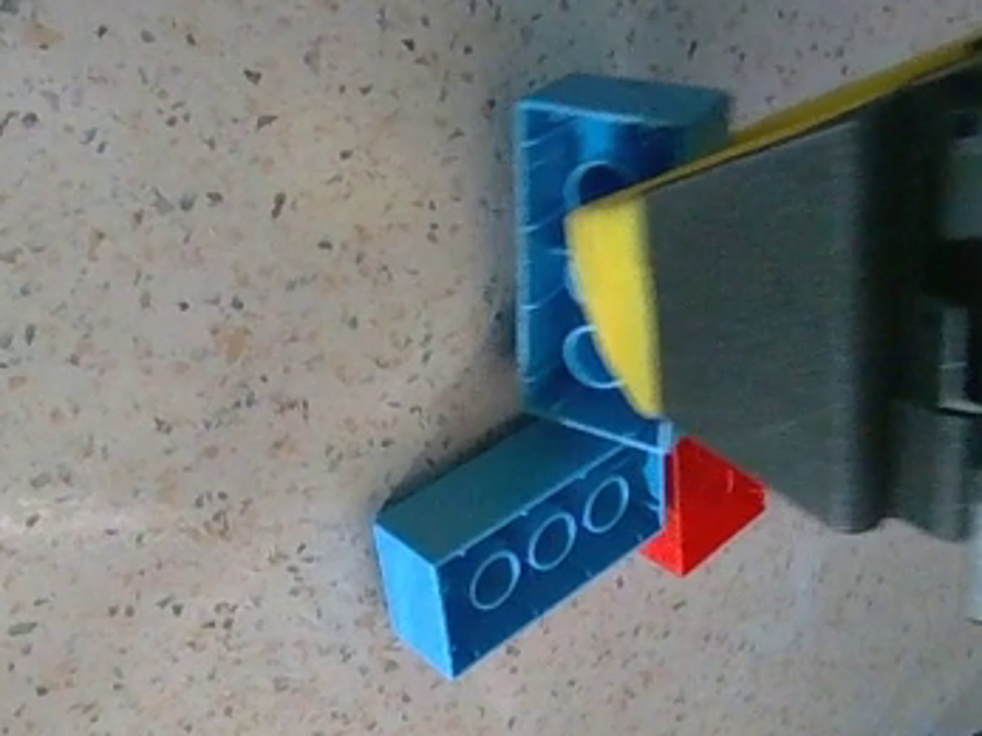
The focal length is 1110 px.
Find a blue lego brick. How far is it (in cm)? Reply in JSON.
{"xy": [491, 544], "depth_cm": 21.7}
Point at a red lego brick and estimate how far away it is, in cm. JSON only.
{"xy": [711, 496], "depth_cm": 25.7}
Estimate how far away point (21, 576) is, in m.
0.180
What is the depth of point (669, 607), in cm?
31.0
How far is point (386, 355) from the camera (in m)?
0.210
